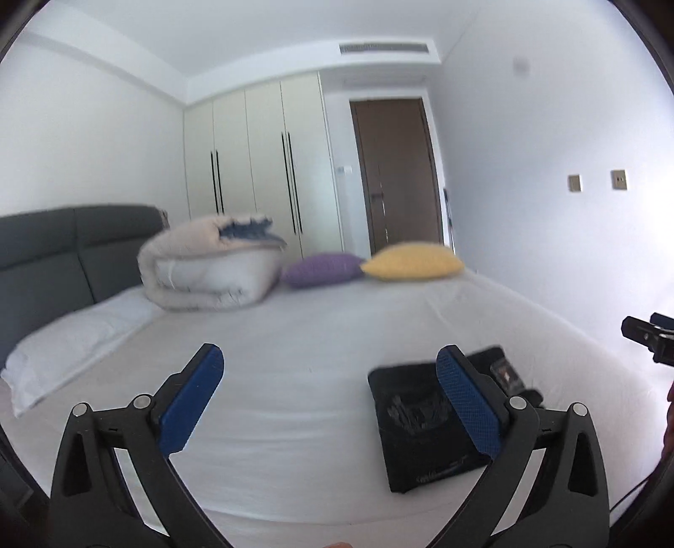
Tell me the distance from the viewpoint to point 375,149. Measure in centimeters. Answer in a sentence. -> In this image, the depth of point 375,149 is roughly 314.3 centimeters.
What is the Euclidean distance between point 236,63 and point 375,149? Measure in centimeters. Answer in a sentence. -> Measured in 3D, the distance from point 236,63 to point 375,149 is 222.7 centimeters.
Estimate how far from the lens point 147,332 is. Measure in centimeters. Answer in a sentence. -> Point 147,332 has a depth from the camera of 87.7 centimeters.
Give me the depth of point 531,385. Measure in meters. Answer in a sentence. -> The range from the camera to point 531,385 is 0.356 meters.
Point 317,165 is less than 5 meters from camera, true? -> yes
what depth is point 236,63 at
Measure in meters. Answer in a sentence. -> The camera sees point 236,63 at a depth of 2.323 meters.
